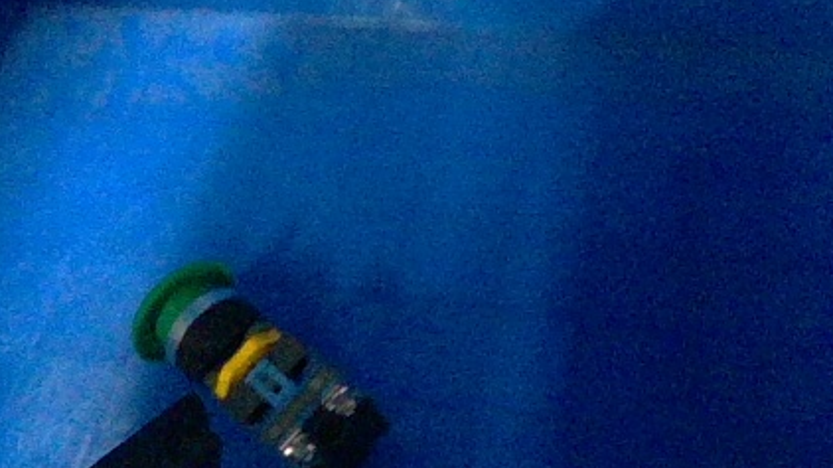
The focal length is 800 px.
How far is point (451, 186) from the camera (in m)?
0.28
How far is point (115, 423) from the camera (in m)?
0.26
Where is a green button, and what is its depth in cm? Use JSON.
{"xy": [259, 378], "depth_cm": 21.9}
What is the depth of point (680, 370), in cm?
24.6
